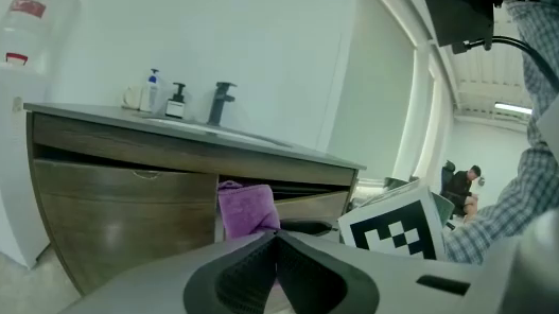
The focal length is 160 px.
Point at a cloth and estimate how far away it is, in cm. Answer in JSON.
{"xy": [247, 209], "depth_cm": 19.8}
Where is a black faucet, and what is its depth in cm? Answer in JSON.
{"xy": [221, 98], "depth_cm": 62.6}
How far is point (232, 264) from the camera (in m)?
0.065
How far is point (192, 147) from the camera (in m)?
0.261
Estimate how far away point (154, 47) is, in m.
0.547
